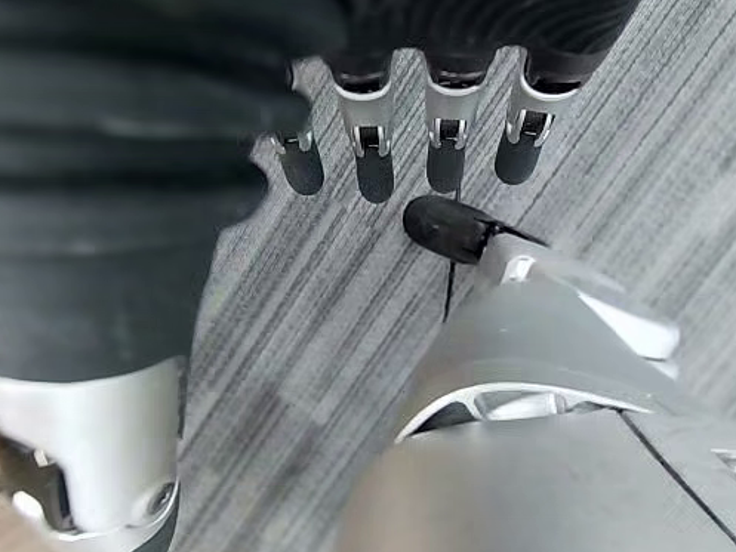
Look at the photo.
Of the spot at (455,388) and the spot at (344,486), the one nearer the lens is the spot at (455,388).
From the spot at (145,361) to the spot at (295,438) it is 575 millimetres.
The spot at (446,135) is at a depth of 164 millimetres.
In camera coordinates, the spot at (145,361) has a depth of 72 millimetres.
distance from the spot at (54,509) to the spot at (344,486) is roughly 577 millimetres
